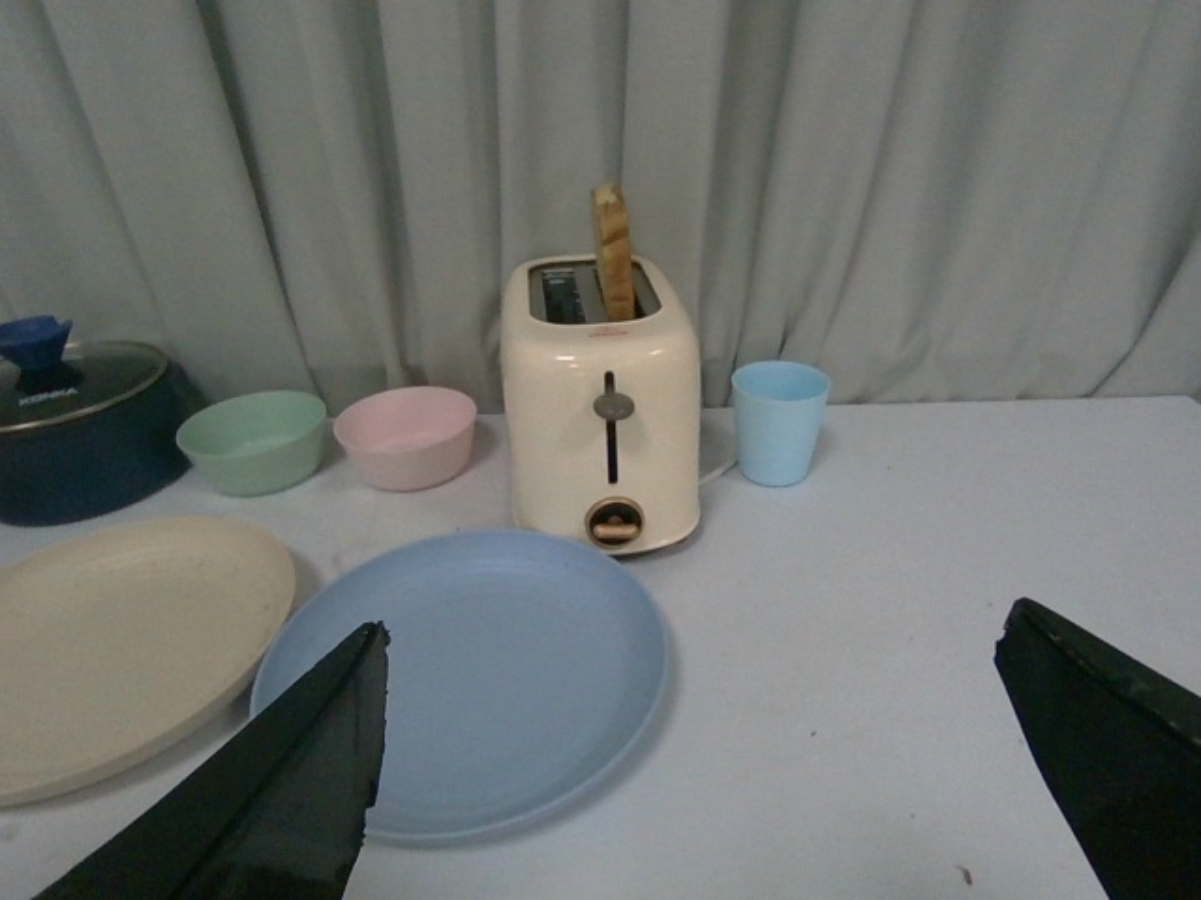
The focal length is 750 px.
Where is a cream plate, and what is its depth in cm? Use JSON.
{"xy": [136, 627], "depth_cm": 47.8}
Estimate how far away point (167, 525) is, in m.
0.55
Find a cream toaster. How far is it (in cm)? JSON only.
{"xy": [603, 394], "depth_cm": 45.2}
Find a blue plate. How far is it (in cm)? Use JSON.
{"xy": [528, 651], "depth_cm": 45.1}
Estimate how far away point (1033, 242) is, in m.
0.63
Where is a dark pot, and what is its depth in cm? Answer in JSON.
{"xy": [89, 417], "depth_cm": 55.9}
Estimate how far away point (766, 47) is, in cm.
55.6
